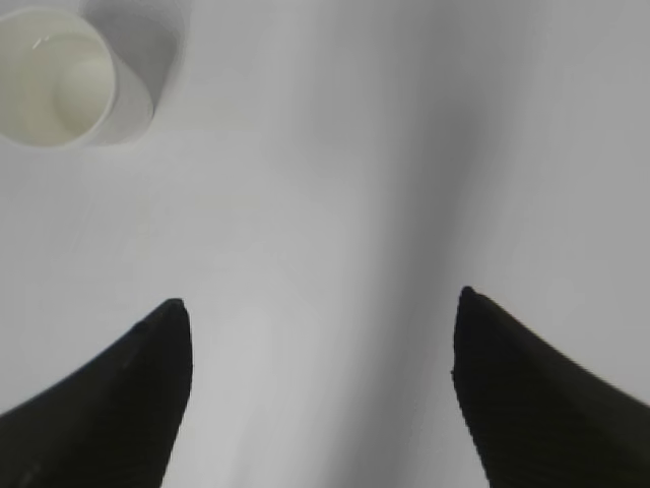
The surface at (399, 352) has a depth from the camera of 35.5 cm.
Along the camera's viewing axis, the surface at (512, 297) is 35.3 cm out.
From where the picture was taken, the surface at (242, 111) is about 34.4 cm away.
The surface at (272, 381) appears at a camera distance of 35.6 cm.
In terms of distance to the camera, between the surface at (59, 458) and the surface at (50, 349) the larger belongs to the surface at (50, 349).
